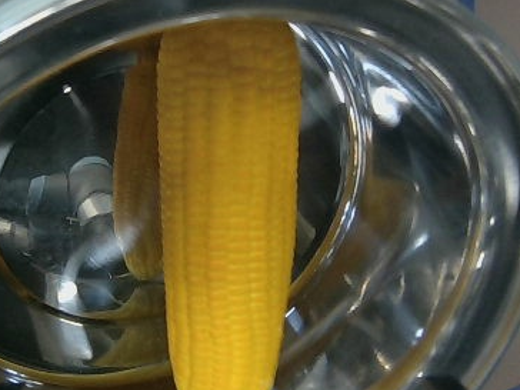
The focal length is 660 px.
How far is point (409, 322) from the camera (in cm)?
26.5
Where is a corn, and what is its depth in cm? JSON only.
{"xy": [229, 75], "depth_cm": 19.0}
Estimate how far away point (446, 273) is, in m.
0.25
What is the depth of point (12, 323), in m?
0.29
